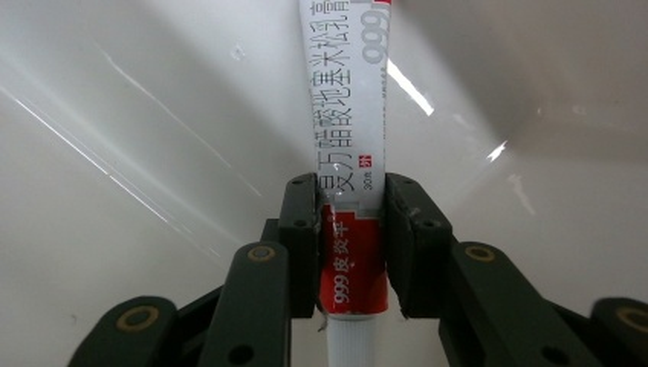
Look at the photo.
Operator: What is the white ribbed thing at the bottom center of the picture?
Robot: The tube's cap
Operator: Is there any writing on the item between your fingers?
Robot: Yes, there is.
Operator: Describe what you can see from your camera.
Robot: A red and white tube with Chinese writing and a white cap is held between two black gripper fingers. Behind it is a smooth, glossy, pale surface that looks like the inside of a bin or tray, with a few bright reflections.
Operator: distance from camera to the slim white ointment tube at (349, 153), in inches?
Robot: 3.7
